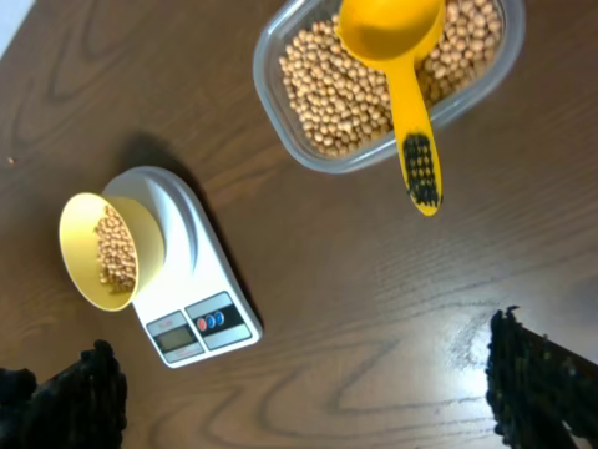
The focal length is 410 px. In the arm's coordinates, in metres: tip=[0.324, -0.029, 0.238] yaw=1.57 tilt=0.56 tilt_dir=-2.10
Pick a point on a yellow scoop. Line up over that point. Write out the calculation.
Yellow scoop: at (389, 29)
Spot straight below the gripper: (447, 224)
Gap right in the image ≈ -0.035 m
Gap up in the image ≈ 0.133 m
Image right, in the arm's axes = (cos(yaw), sin(yaw)) = (cos(1.57), sin(1.57)) = (0.001, 1.000)
Image up, in the arm's axes = (-sin(yaw), cos(yaw)) = (-1.000, 0.001)
Move = gap right * image right + gap up * image up = -0.035 * (0.001, 1.000) + 0.133 * (-1.000, 0.001) = (-0.133, -0.035) m
New position = tip + move = (0.324, -0.029) + (-0.133, -0.035) = (0.191, -0.064) m
Length of the move = sqrt((-0.133)^2 + (-0.035)^2) = 0.138 m
Lined up to begin with (within 0.02 m)? 0.138 >= 0.02, so no
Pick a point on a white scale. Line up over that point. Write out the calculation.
White scale: at (198, 319)
Spot straight below the gripper: (447, 224)
Gap right in the image ≈ -0.242 m
Gap up in the image ≈ -0.121 m
Image right, in the arm's axes = (cos(yaw), sin(yaw)) = (cos(1.57), sin(1.57)) = (0.001, 1.000)
Image up, in the arm's axes = (-sin(yaw), cos(yaw)) = (-1.000, 0.001)
Move = gap right * image right + gap up * image up = -0.242 * (0.001, 1.000) + (-0.121) * (-1.000, 0.001) = (0.121, -0.242) m
New position = tip + move = (0.324, -0.029) + (0.121, -0.242) = (0.445, -0.271) m
Length of the move = sqrt(0.121^2 + (-0.242)^2) = 0.271 m
Lined up to begin with (within 0.02 m)? 0.271 >= 0.02, so no
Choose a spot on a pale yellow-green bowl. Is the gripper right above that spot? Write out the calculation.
Pale yellow-green bowl: at (85, 210)
Spot straight below the gripper: (447, 224)
Gap right in the image ≈ -0.341 m
Gap up in the image ≈ -0.003 m
Image right, in the arm's axes = (cos(yaw), sin(yaw)) = (cos(1.57), sin(1.57)) = (0.001, 1.000)
Image up, in the arm's axes = (-sin(yaw), cos(yaw)) = (-1.000, 0.001)
Move = gap right * image right + gap up * image up = -0.341 * (0.001, 1.000) + (-0.003) * (-1.000, 0.001) = (0.003, -0.341) m
New position = tip + move = (0.324, -0.029) + (0.003, -0.341) = (0.327, -0.370) m
Length of the move = sqrt(0.003^2 + (-0.341)^2) = 0.341 m
Lined up (within 0.02 m)? 0.341 >= 0.02, so no
